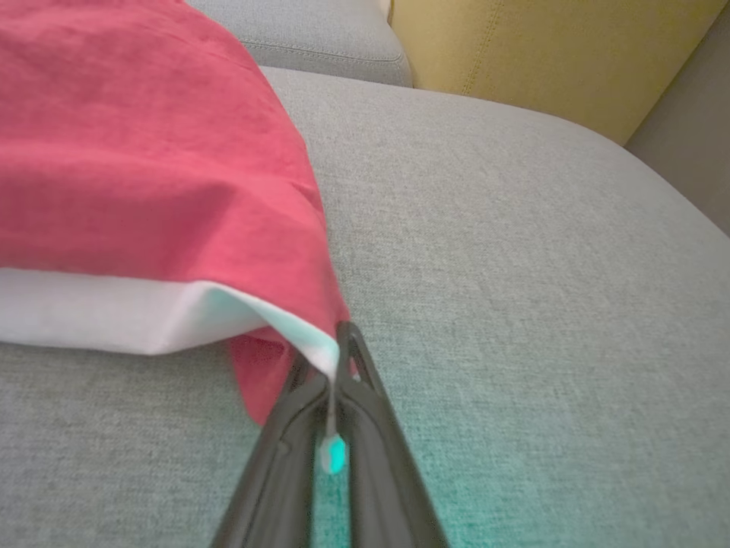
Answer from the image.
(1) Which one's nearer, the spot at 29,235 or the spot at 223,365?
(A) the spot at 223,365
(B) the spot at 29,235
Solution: (B) the spot at 29,235
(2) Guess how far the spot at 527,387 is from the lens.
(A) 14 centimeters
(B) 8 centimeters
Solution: (A) 14 centimeters
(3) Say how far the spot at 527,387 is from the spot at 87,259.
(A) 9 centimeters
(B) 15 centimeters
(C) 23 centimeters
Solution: (B) 15 centimeters
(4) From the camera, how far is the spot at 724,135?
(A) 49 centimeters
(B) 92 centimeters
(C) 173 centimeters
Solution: (A) 49 centimeters
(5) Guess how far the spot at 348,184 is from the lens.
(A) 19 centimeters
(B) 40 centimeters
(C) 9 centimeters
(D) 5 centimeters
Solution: (A) 19 centimeters
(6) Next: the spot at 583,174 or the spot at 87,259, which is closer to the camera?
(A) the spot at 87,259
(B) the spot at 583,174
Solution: (A) the spot at 87,259
